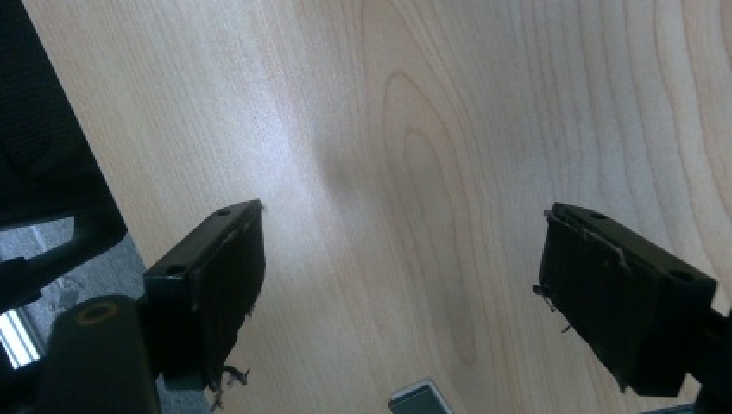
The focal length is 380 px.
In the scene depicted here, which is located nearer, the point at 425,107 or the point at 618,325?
the point at 618,325

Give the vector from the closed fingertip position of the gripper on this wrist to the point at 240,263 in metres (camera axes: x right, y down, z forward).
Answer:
(-0.037, 0.006, -0.026)

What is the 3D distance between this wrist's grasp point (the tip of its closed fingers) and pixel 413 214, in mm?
41

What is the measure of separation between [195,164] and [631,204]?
173 millimetres

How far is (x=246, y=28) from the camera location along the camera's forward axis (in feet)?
0.458

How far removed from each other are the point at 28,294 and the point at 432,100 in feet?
1.186

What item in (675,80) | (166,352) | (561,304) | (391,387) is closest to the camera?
(166,352)

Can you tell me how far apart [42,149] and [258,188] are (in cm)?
24.2

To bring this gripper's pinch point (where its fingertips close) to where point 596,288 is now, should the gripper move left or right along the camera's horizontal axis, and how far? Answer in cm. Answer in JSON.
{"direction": "right", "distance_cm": 4.0}

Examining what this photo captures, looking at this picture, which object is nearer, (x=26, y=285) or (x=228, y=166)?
(x=228, y=166)

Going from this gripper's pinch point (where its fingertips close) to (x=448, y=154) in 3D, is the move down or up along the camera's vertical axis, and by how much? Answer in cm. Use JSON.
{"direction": "up", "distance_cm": 2.7}

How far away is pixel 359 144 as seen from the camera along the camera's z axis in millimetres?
147

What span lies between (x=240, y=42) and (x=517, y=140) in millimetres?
111

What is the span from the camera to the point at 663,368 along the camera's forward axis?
0.067m

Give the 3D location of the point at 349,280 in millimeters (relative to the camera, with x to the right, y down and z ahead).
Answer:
(-7, 31, 159)

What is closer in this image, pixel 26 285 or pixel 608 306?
pixel 608 306

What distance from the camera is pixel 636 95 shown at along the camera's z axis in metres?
0.136

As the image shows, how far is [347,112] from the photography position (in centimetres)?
14.4

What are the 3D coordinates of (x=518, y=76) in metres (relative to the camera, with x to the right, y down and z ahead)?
(0.057, -0.048, 0.138)

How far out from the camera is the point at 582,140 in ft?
0.464

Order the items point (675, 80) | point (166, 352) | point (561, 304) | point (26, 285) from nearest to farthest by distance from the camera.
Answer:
point (166, 352)
point (561, 304)
point (675, 80)
point (26, 285)

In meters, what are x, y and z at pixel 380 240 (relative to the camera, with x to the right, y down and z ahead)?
(0.006, 0.014, 0.155)

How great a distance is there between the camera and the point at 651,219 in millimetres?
147

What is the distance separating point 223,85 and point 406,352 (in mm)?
135

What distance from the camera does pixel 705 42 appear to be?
131 mm

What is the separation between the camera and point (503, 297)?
0.517ft

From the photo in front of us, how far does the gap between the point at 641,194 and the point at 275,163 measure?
0.144 metres
